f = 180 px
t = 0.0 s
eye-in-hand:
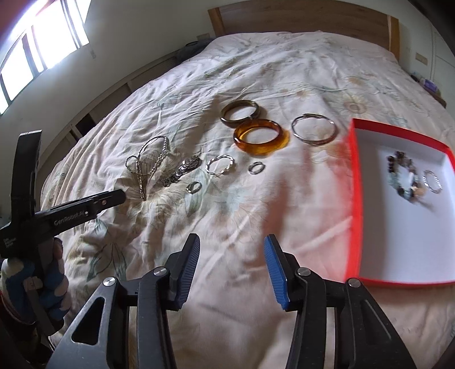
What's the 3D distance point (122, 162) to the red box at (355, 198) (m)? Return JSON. {"estimate_m": 0.374}
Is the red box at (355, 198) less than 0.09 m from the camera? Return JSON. {"estimate": false}
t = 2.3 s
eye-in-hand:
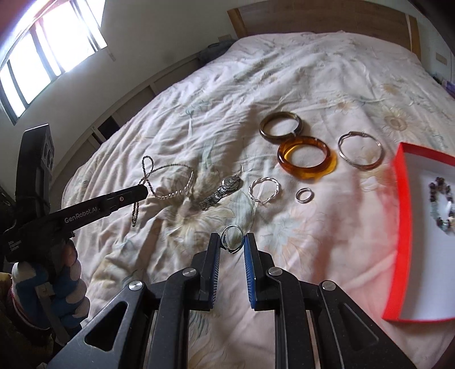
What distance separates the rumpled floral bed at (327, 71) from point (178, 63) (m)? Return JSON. {"estimate_m": 1.582}
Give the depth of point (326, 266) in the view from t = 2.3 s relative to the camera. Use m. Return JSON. {"estimate_m": 0.142}
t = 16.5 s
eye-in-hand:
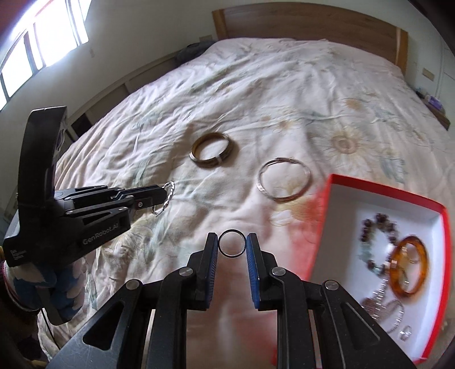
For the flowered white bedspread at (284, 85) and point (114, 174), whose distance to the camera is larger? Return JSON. {"estimate": "flowered white bedspread at (284, 85)"}
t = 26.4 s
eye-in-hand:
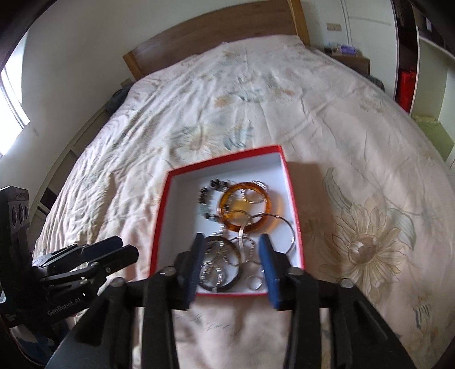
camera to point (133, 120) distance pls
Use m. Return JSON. {"estimate_m": 0.704}
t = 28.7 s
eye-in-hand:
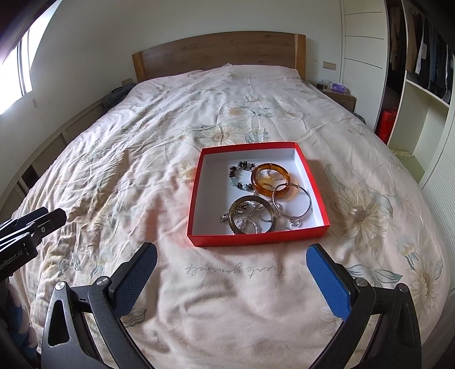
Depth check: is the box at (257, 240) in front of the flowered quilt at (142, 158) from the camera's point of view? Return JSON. {"estimate": true}
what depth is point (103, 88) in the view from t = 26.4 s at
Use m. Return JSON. {"estimate_m": 1.372}
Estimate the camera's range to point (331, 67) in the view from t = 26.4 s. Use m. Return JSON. {"estimate_m": 0.520}
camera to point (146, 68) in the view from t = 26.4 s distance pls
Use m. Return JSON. {"estimate_m": 1.378}
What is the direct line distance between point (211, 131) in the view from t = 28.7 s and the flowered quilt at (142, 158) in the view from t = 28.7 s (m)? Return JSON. {"estimate_m": 0.218}
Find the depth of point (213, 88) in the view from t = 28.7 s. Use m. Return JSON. {"estimate_m": 0.926}
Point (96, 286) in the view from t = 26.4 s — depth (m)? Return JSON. {"estimate_m": 0.090}
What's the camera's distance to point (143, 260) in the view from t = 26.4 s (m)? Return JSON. {"estimate_m": 0.271}
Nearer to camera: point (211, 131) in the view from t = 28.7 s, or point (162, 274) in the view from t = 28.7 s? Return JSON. {"estimate": "point (162, 274) in the view from t = 28.7 s"}
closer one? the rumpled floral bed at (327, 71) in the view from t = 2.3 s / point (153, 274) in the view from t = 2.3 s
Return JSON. {"estimate": "point (153, 274) in the view from t = 2.3 s"}
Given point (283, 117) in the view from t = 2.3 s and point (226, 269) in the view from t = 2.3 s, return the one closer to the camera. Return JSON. {"estimate": "point (226, 269) in the view from t = 2.3 s"}
